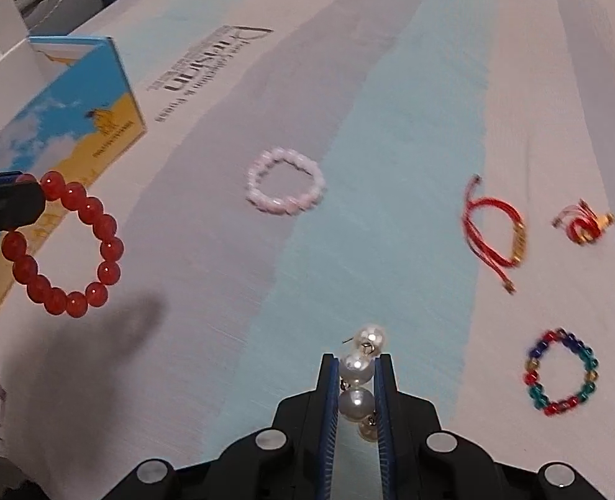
Between the box at column 58, row 130 and point column 402, row 128, the distance is 33.1 cm.
Of the box at column 58, row 130 and the striped sheet at column 412, row 117, the one with the larger depth is the striped sheet.
Seen from the camera, of point column 435, row 379 and point column 370, row 35 the further one is point column 370, row 35.
From the viewpoint of this photo, point column 515, row 266 is 26.9 cm away.
Between point column 430, row 290 and point column 402, row 128, the one closer to the camera is point column 430, row 290.
Of the pair point column 214, row 400 and point column 374, row 125, the one farther out is point column 374, row 125.
